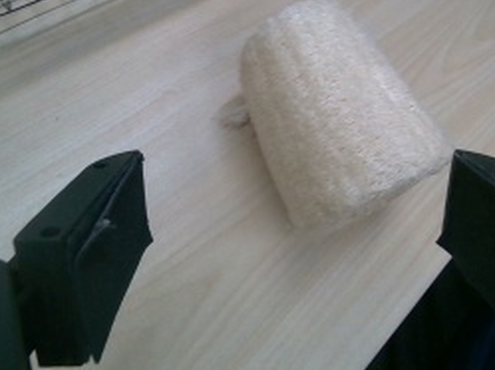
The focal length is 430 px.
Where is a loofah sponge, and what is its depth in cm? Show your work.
Location: (352, 142)
Opposite edges: (267, 23), (383, 204)
Size in the image = √((383 - 267)² + (204 - 23)²) = 215 px
Real size ≈ 7.7 cm
Depth = focal length × real size / size in the image = 430 × 7.7 / 215 = 15.4 cm
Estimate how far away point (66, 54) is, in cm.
18.6
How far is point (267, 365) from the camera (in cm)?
16.6
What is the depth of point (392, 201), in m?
0.210
